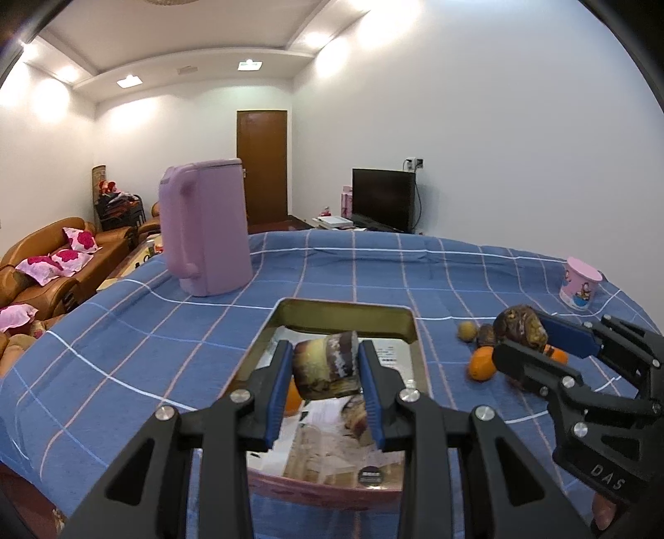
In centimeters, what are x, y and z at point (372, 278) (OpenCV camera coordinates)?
(8.2, -0.8, 43.2)

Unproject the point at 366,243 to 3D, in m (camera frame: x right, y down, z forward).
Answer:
(0.078, -0.077, 0.473)

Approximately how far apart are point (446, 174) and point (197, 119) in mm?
3823

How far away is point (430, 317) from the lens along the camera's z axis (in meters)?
0.329

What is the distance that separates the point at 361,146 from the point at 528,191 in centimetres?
167.2

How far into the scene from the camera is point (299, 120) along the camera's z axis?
339.8 cm

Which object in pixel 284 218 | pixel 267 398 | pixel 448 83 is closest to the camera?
pixel 267 398

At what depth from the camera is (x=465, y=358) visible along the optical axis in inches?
9.73

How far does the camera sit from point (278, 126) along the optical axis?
370.0cm

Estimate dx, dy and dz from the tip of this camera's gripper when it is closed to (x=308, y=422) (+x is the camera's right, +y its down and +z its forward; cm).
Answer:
(-1.3, 7.8, 5.3)

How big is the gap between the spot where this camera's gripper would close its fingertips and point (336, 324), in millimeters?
161

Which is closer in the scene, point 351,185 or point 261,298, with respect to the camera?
point 261,298

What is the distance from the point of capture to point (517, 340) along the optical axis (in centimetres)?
10.4

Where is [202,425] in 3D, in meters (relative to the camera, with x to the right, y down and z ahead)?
(-0.040, 0.046, 0.066)

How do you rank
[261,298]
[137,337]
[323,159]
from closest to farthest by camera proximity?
1. [137,337]
2. [261,298]
3. [323,159]

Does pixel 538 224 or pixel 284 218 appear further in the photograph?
pixel 284 218

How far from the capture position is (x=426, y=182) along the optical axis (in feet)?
5.095

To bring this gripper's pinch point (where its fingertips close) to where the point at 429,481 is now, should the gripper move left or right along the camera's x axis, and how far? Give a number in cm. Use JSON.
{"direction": "right", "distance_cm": 2.5}

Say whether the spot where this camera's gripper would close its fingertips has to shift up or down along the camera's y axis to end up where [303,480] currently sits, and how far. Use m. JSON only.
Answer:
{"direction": "down", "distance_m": 0.101}

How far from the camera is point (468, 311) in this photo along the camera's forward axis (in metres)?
0.340

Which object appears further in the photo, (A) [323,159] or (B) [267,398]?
(A) [323,159]

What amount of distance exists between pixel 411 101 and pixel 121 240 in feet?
10.685

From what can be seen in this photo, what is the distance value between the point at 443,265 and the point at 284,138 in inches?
169.27

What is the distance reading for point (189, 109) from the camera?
2935 millimetres

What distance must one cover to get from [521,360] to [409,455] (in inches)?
3.16

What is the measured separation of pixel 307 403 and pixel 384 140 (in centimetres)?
215.6

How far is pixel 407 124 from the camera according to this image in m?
1.550
